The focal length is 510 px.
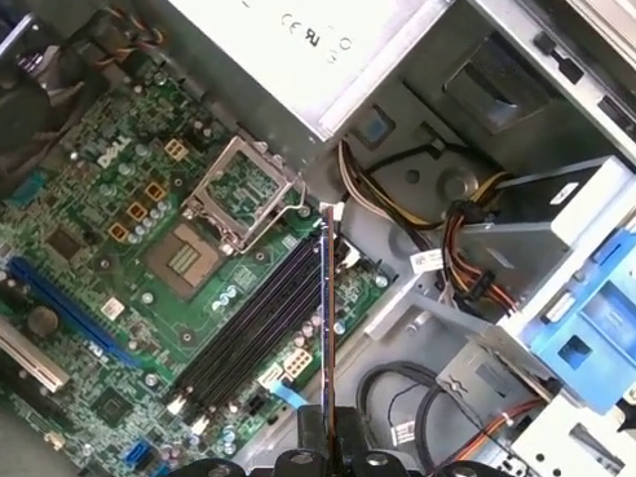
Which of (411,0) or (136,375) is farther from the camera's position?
(136,375)

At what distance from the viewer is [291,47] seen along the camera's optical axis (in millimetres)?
208

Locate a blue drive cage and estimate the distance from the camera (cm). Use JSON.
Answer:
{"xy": [603, 299], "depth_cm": 21.3}

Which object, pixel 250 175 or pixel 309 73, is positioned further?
pixel 250 175

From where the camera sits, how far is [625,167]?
21.9cm

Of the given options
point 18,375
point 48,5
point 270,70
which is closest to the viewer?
point 270,70

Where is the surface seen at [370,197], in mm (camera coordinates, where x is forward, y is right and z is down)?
(353, 35, -28)

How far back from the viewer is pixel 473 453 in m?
0.314

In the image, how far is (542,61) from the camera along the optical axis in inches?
8.16

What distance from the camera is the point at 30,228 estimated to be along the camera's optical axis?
33.6 cm

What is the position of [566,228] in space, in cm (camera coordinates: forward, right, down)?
(21.7, 10.3, -0.4)

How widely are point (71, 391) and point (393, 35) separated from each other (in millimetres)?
301

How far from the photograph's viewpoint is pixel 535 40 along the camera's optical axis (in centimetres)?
20.7

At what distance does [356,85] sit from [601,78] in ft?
0.317

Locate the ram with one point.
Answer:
(330,323)

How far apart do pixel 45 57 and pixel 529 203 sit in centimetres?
23.8

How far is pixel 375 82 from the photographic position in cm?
21.1

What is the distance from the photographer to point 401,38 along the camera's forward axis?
0.213 metres

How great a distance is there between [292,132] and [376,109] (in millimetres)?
142
